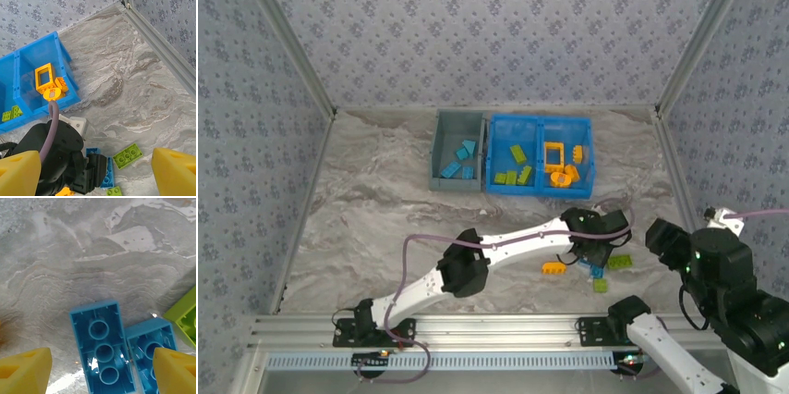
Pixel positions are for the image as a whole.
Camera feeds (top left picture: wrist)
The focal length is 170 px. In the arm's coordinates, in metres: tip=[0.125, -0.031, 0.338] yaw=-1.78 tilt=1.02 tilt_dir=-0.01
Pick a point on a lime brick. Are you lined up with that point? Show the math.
Lime brick: pixel (127, 155)
Going straight down, the gripper lands at: (143, 183)
Gap right in the picture ~ -0.027 m
Gap up in the picture ~ 0.059 m
Picture right, in the arm's axes = (cos(yaw), sin(yaw)) = (cos(-1.78), sin(-1.78)) = (-0.208, -0.978)
Picture up, in the arm's axes = (-sin(yaw), cos(yaw)) = (0.978, -0.208)
Move = gap right * picture right + gap up * picture up = -0.027 * (-0.208, -0.978) + 0.059 * (0.978, -0.208) = (0.063, 0.014) m
Target = tip + move = (0.125, -0.031) + (0.063, 0.014) = (0.188, -0.017) m
Length of the move = sqrt(0.063**2 + 0.014**2) = 0.065 m
Lined up (within 0.02 m)? 0.065 >= 0.02, so no
